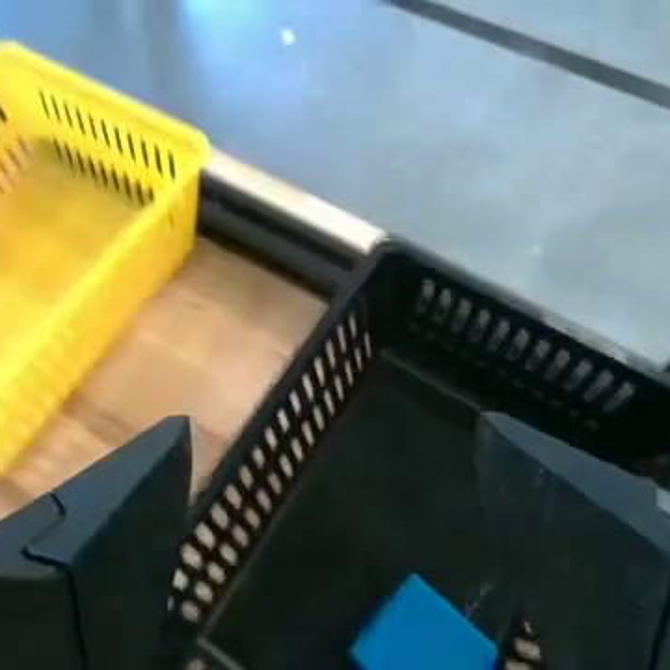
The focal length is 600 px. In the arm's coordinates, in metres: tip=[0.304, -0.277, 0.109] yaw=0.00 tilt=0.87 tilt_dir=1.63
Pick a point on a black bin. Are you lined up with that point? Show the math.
Black bin: pixel (458, 428)
Spot straight below the gripper: (333, 549)
Gap right in the picture ≈ 0.048 m
Gap up in the picture ≈ 0.042 m
Picture right, in the arm's axes = (cos(yaw), sin(yaw)) = (cos(0.00), sin(0.00)) = (1.000, 0.000)
Picture up, in the arm's axes = (-sin(yaw), cos(yaw)) = (0.000, 1.000)
Move = gap right × picture right + gap up × picture up = 0.048 × (1.000, 0.000) + 0.042 × (0.000, 1.000) = (0.048, 0.042) m
Target = tip + move = (0.304, -0.277) + (0.048, 0.042) = (0.352, -0.235) m
Length of the move = √(0.048² + 0.042²) = 0.064 m
Lined up (within 0.02 m)? 0.064 ≥ 0.02, so no
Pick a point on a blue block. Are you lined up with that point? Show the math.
Blue block: pixel (421, 624)
Spot straight below the gripper: (333, 549)
Gap right in the picture ≈ 0.024 m
Gap up in the picture ≈ -0.025 m
Picture right, in the arm's axes = (cos(yaw), sin(yaw)) = (cos(0.00), sin(0.00)) = (1.000, 0.000)
Picture up, in the arm's axes = (-sin(yaw), cos(yaw)) = (0.000, 1.000)
Move = gap right × picture right + gap up × picture up = 0.024 × (1.000, 0.000) + (-0.025) × (0.000, 1.000) = (0.024, -0.025) m
Target = tip + move = (0.304, -0.277) + (0.024, -0.025) = (0.328, -0.302) m
Length of the move = √(0.024² + (-0.025)²) = 0.035 m
Lined up (within 0.02 m)? 0.035 ≥ 0.02, so no
